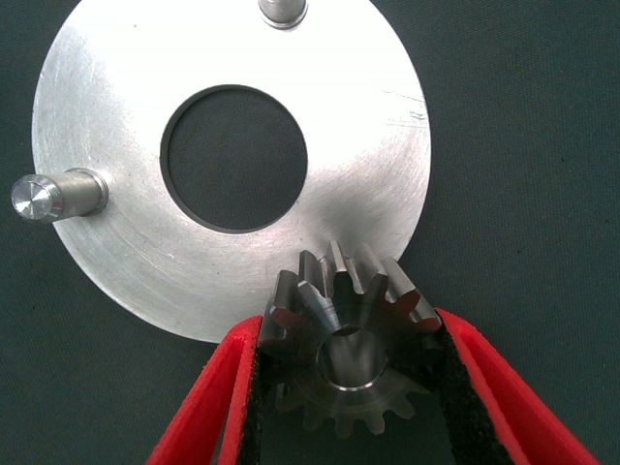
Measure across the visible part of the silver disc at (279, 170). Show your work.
Physical span: about 13.2 cm
Endpoints: (37, 170), (428, 170)
Span in the image = 428 - 37 = 391 px
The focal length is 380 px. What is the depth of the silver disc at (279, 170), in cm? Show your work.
Distance = focal length * physical span / span in the image = 380 * 13.2 / 391 = 12.8 cm
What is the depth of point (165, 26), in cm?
11.6
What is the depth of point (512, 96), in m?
0.131
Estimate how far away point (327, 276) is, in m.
0.083
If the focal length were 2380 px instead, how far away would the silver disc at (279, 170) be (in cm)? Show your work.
Distance = focal length * physical span / span in the image = 2380 * 13.2 / 391 = 80.3 cm
